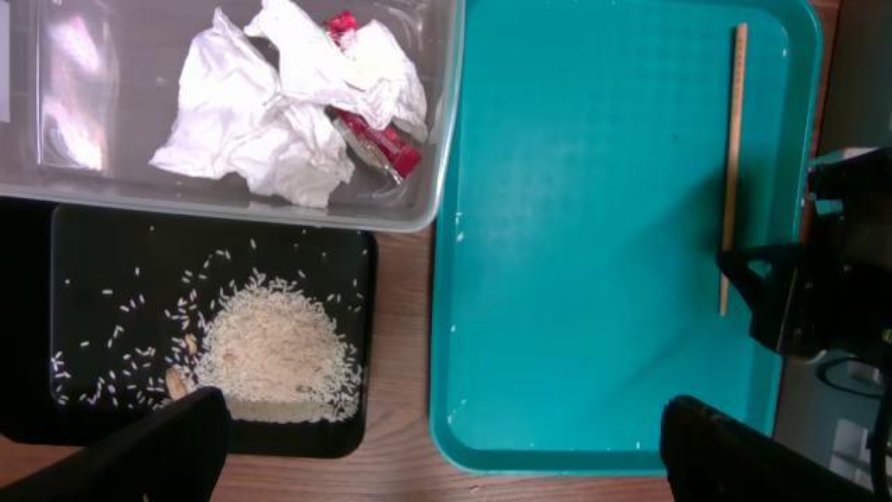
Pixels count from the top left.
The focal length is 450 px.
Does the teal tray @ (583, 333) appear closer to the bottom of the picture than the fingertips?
No.
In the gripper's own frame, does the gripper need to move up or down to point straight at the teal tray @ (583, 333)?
In the gripper's frame, pointing straight at the teal tray @ (583, 333) requires the gripper to move down.
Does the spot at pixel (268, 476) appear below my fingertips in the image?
Yes.
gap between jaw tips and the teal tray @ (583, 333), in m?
The separation between the fingertips and the teal tray @ (583, 333) measures 0.320 m.
